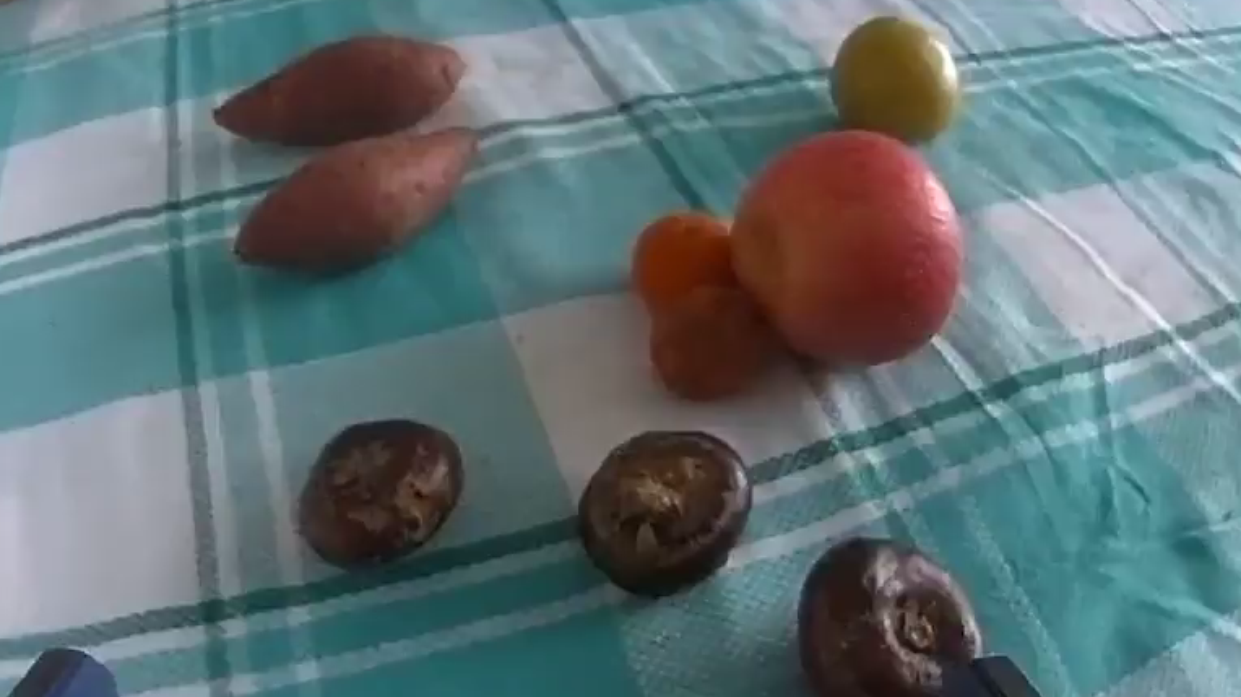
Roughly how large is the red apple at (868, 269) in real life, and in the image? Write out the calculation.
Real size ≈ 6.5 cm
Edge pixels: (781, 153), (924, 344)
Size in the image = √((924 - 781)² + (344 - 153)²) = 239 px
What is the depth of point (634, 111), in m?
0.384
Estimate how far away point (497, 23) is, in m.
0.439
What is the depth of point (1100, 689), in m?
0.216
